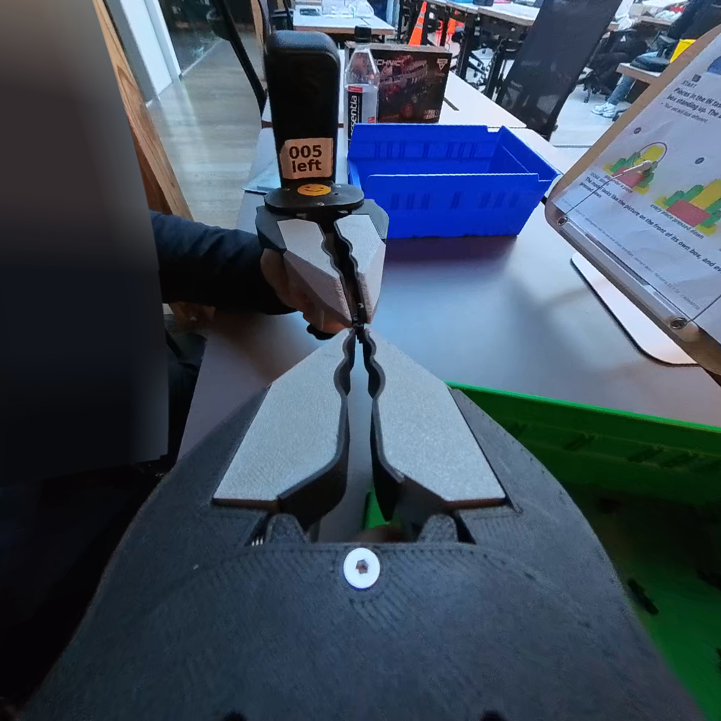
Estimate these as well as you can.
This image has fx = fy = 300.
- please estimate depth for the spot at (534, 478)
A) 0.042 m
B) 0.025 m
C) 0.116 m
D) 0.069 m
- D
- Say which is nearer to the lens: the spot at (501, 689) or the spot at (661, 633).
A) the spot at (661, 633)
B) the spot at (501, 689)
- B
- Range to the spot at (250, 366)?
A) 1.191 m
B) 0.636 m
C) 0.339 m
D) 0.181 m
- C
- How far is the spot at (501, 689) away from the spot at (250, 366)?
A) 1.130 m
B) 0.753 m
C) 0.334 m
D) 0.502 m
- C
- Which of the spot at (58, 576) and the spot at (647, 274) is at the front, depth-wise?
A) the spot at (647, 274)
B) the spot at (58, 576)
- B
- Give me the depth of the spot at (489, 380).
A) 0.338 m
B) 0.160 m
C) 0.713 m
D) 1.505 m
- A
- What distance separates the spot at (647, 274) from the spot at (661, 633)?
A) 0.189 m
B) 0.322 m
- B
